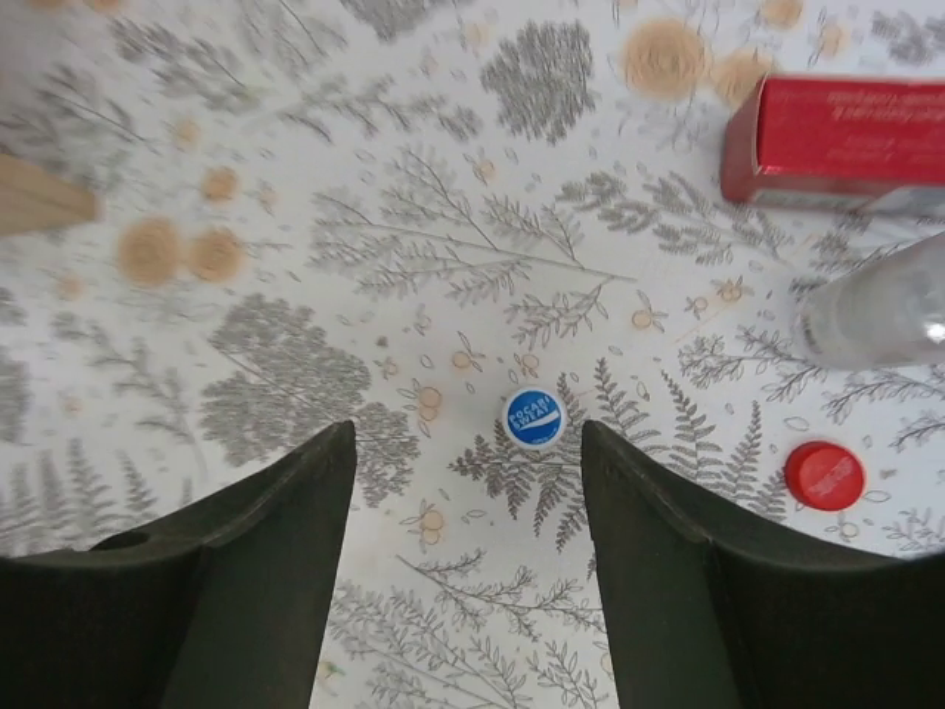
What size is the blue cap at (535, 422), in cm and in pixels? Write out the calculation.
True span ≈ 2.6 cm
Endpoints: (535, 389), (535, 446)
Apparent span = 446 − 389 = 57 px
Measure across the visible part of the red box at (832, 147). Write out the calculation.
True span ≈ 4.4 cm
Endpoints: (832, 77), (832, 194)
Apparent span = 194 − 77 = 117 px
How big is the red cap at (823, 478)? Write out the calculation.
True span ≈ 2.9 cm
Endpoints: (814, 507), (835, 444)
Apparent span = √((835 − 814)² + (507 − 444)²) = 66 px
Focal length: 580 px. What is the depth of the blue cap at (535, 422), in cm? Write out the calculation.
Distance = focal length × true span ÷ apparent span = 580 × 2.6 ÷ 57 = 26.5 cm
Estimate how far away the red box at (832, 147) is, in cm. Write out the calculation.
Distance = focal length × true span ÷ apparent span = 580 × 4.4 ÷ 117 = 21.8 cm
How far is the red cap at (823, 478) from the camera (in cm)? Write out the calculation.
Distance = focal length × true span ÷ apparent span = 580 × 2.9 ÷ 66 = 25.5 cm
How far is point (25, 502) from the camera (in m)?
0.318
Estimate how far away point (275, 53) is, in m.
0.313
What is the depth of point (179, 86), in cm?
32.1
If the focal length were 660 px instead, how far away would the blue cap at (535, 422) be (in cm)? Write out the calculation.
Distance = focal length × true span ÷ apparent span = 660 × 2.6 ÷ 57 = 30.1 cm
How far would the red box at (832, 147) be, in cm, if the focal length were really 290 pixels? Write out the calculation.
Distance = focal length × true span ÷ apparent span = 290 × 4.4 ÷ 117 = 10.9 cm
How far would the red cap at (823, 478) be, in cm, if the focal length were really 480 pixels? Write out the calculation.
Distance = focal length × true span ÷ apparent span = 480 × 2.9 ÷ 66 = 21.1 cm
